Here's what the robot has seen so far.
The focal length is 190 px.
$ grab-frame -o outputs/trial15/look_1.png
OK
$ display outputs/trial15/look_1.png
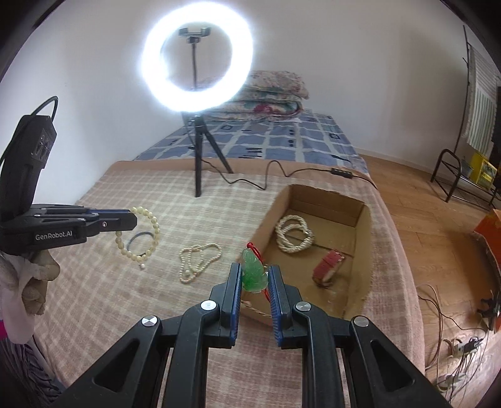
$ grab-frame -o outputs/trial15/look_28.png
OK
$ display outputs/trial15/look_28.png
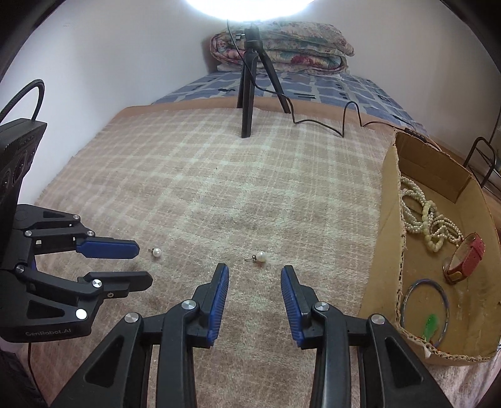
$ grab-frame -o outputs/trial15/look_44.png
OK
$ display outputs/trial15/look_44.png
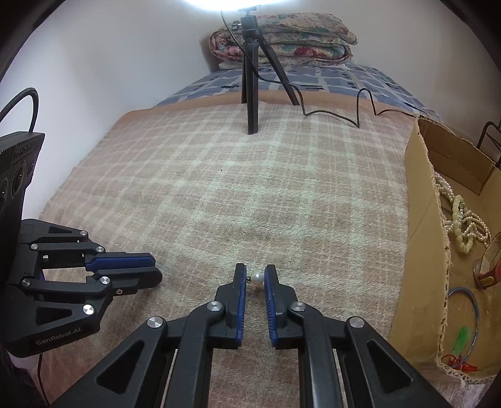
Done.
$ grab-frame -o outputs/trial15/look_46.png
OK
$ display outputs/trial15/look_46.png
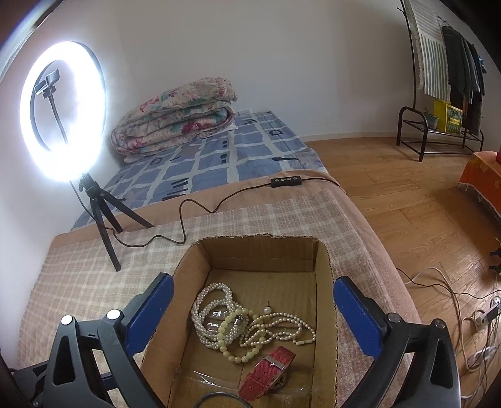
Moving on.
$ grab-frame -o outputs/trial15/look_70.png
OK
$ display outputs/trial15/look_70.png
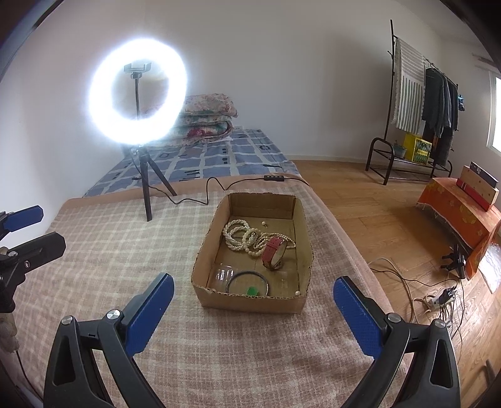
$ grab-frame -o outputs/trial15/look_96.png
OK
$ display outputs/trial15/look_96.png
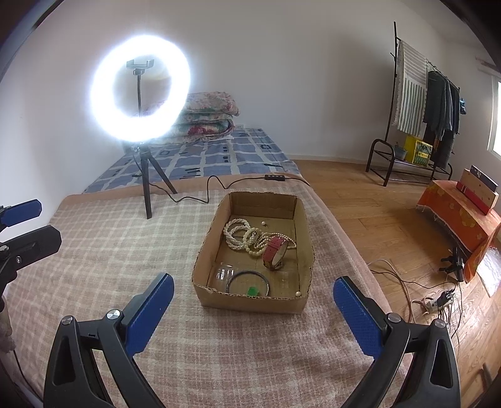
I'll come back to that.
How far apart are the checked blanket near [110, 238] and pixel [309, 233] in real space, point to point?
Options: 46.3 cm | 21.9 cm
46.3 cm
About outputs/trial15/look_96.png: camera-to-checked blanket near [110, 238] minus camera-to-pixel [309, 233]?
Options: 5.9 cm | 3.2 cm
5.9 cm
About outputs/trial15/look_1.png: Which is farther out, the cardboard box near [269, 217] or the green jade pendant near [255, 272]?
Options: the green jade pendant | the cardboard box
the cardboard box
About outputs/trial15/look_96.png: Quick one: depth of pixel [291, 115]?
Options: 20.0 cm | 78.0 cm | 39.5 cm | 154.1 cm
154.1 cm
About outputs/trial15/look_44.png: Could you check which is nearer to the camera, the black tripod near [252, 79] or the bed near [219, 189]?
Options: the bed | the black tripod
the bed
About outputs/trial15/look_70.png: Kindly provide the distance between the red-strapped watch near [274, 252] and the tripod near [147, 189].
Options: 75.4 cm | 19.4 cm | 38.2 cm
38.2 cm
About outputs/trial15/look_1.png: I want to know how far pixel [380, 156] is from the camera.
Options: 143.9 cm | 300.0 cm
143.9 cm
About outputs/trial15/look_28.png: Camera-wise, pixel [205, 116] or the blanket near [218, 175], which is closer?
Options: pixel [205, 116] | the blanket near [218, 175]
the blanket near [218, 175]
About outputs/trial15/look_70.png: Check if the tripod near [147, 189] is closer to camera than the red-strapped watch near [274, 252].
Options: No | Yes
No
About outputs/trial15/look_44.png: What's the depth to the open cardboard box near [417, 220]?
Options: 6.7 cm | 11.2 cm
11.2 cm
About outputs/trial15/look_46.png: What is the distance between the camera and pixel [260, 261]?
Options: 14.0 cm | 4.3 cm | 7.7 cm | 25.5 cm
25.5 cm
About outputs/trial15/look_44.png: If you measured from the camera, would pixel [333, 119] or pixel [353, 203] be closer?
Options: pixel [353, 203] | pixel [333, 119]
pixel [353, 203]
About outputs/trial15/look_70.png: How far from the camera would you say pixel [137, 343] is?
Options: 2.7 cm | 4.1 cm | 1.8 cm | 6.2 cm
6.2 cm
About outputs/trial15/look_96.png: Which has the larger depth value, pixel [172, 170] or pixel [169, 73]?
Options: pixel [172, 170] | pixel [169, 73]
pixel [172, 170]
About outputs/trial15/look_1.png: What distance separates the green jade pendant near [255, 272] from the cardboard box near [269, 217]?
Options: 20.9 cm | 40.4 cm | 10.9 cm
20.9 cm
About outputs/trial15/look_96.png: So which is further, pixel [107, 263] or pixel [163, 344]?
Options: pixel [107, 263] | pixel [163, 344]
pixel [107, 263]
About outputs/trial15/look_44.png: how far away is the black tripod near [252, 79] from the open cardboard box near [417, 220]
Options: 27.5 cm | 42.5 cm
27.5 cm
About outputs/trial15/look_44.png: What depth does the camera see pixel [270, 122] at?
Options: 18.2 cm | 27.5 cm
27.5 cm
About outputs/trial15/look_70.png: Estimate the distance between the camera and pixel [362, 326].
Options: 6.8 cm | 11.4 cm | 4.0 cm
6.8 cm
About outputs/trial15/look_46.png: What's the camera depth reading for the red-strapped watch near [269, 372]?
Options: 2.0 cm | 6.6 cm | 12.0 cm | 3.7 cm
12.0 cm
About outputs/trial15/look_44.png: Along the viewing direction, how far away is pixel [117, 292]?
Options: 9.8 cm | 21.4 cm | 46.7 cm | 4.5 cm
9.8 cm
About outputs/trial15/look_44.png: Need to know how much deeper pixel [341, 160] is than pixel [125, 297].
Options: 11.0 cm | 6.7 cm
6.7 cm
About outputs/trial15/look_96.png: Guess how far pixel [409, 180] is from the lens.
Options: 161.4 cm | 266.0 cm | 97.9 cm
161.4 cm
